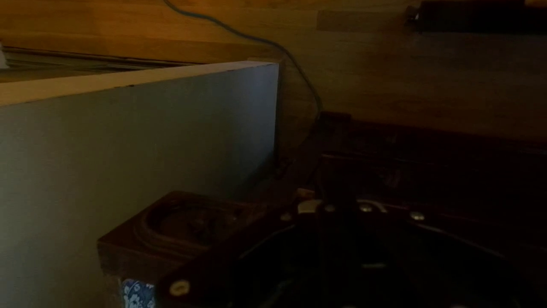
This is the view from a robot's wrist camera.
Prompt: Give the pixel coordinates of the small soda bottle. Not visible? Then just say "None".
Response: None

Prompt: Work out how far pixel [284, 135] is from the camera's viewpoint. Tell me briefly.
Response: 1014mm from the camera.

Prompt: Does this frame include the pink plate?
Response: no

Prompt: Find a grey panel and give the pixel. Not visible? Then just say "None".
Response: [150, 137]

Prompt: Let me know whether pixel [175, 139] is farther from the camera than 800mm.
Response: no

